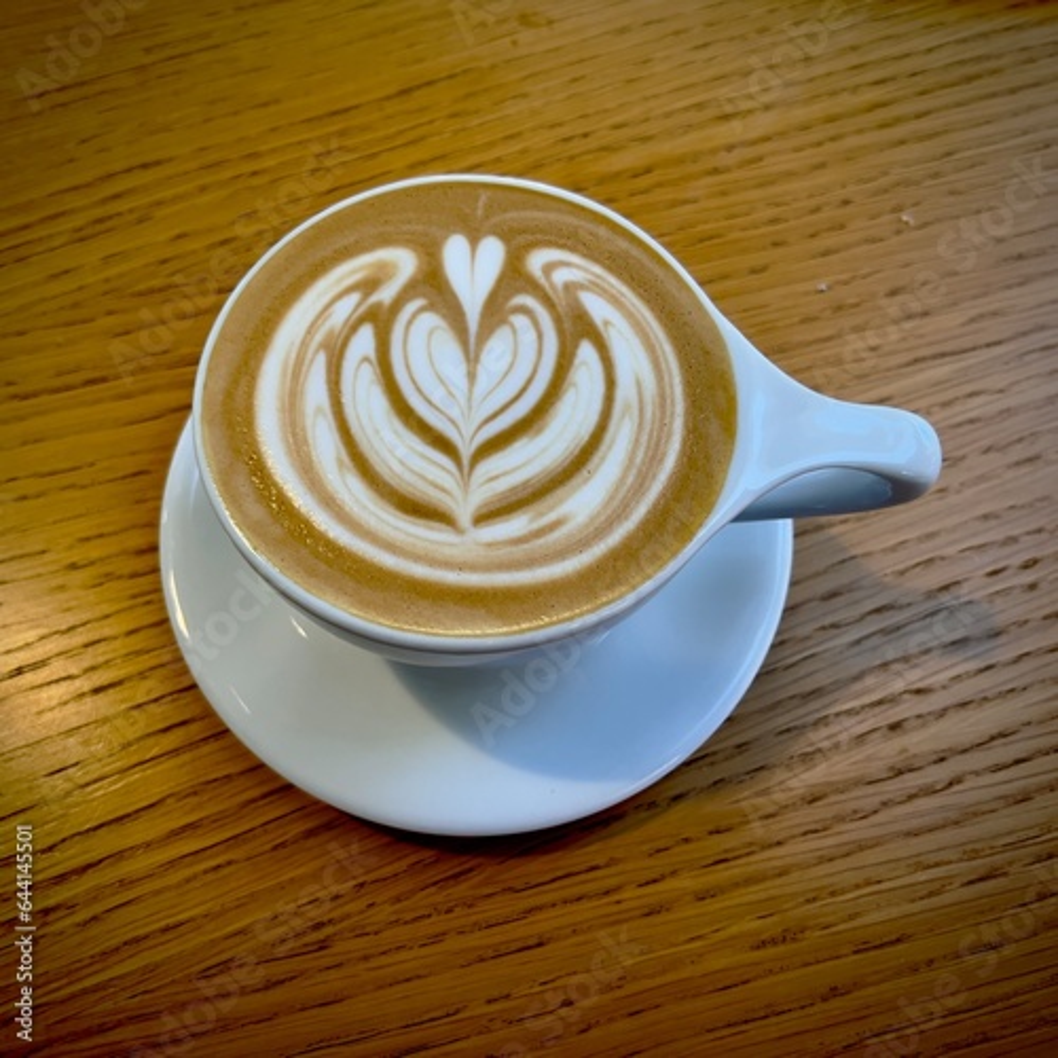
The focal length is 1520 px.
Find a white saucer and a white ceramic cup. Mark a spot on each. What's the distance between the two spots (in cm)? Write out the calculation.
White saucer: pixel (470, 714), depth ≈ 31.6 cm
White ceramic cup: pixel (758, 475), depth ≈ 29.4 cm
Offset in the image plane ≈ 7.4 cm
Depth offset = 31.6 - 29.4 = 2.2 cm
Total distance = sqrt(offset in the image plane^2 + depth offset^2) = sqrt(7.4^2 + 2.2^2) = 7.7 cm
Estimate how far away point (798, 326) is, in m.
0.376
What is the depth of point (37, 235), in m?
0.379
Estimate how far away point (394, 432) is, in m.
0.299
